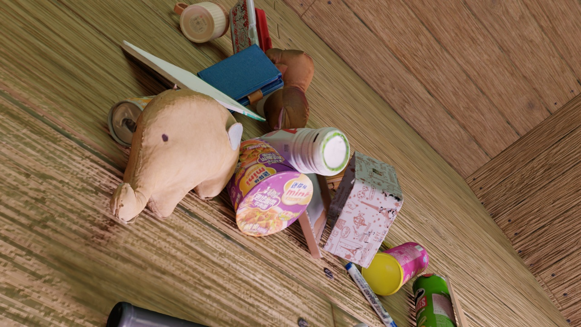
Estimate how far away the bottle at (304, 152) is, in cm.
64.0
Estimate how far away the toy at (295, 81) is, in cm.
86.4
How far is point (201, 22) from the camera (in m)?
0.88
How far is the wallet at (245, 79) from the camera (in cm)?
78.0
